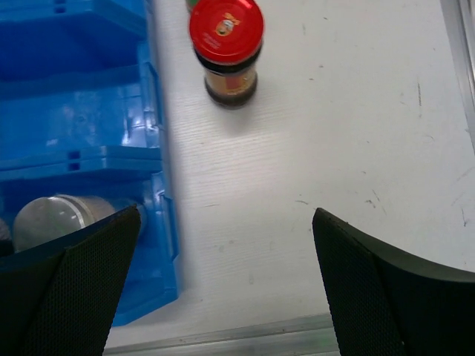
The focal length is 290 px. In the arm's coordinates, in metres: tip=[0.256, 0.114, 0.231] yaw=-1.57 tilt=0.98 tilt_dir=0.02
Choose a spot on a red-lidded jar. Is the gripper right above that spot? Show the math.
Red-lidded jar: at (226, 48)
Spot straight below the gripper: (238, 211)
Error right in the image ≈ -0.007 m
Error up in the image ≈ 0.139 m
Image right, in the arm's axes = (cos(yaw), sin(yaw)) = (cos(-1.57), sin(-1.57)) = (0.001, -1.000)
Image up, in the arm's axes = (-sin(yaw), cos(yaw)) = (1.000, 0.001)
Move = error right × image right + error up × image up = -0.007 × (0.001, -1.000) + 0.139 × (1.000, 0.001) = (0.139, 0.007) m
Target = tip + move = (0.256, 0.114) + (0.139, 0.007) = (0.395, 0.121) m
Length of the move = √(0.139² + 0.007²) = 0.139 m
Lined up (within 0.02 m)? 0.139 ≥ 0.02, so no
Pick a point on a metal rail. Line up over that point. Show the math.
Metal rail: at (297, 334)
Spot straight below the gripper: (238, 211)
Error right in the image ≈ 0.073 m
Error up in the image ≈ -0.154 m
Image right, in the arm's axes = (cos(yaw), sin(yaw)) = (cos(-1.57), sin(-1.57)) = (0.001, -1.000)
Image up, in the arm's axes = (-sin(yaw), cos(yaw)) = (1.000, 0.001)
Move = error right × image right + error up × image up = 0.073 × (0.001, -1.000) + (-0.154) × (1.000, 0.001) = (-0.154, -0.073) m
Target = tip + move = (0.256, 0.114) + (-0.154, -0.073) = (0.102, 0.041) m
Length of the move = √((-0.154)² + (-0.073)²) = 0.170 m
Already lined up (within 0.02 m)? 0.170 ≥ 0.02, so no
